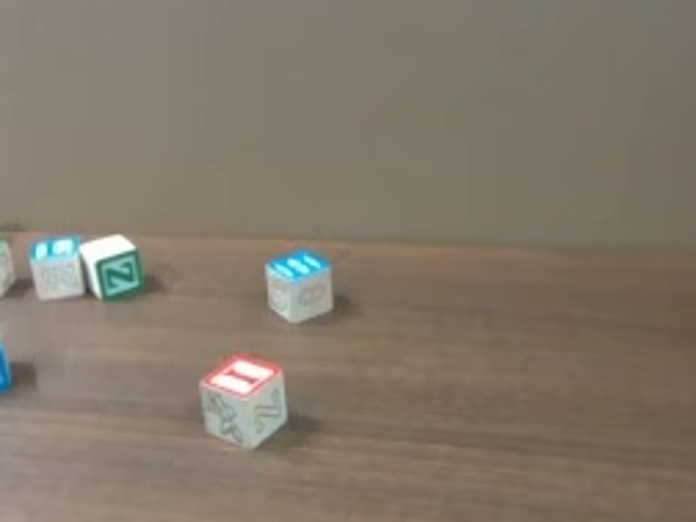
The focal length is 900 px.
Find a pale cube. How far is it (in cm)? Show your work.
Location: (244, 385)
Opposite edges: (243, 357), (243, 446)
Span in the image = 446 - 357 = 89 px
True span: about 4.2 cm
Depth = focal length * true span / span in the image = 900 * 4.2 / 89 = 42.5 cm
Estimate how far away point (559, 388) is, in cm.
45.6
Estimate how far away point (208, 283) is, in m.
0.593
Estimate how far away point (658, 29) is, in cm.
54.0
